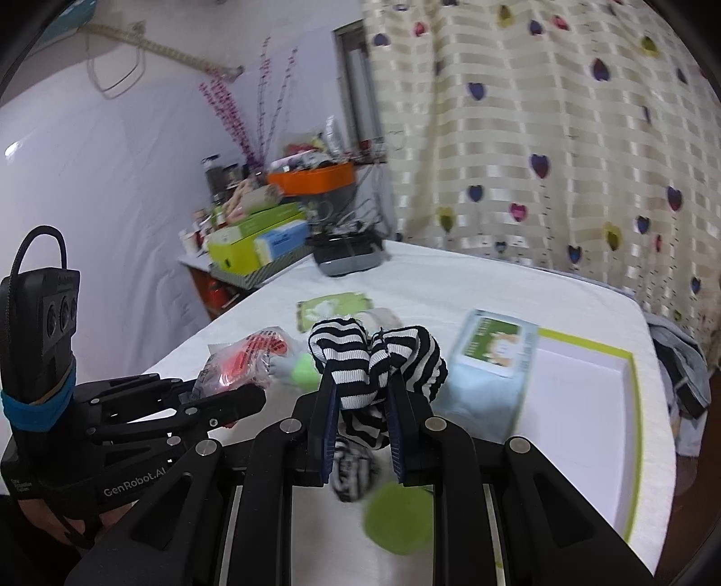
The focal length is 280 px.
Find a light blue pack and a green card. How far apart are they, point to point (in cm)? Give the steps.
Light blue pack: pixel (482, 397), depth ≈ 21.9 cm
Green card: pixel (334, 307), depth ≈ 42.2 cm
Offset in the image plane ≈ 16.6 cm
Depth offset = 42.2 − 21.9 = 20.3 cm
Distance = √(offset in the image plane² + depth offset²) = √(16.6² + 20.3²) = 26.2 cm
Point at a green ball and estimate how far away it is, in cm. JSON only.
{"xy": [399, 519], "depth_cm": 14.0}
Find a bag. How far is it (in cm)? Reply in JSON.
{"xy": [244, 361], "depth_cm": 14.7}
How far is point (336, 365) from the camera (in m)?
0.111
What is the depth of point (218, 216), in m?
0.891
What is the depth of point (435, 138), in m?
0.596
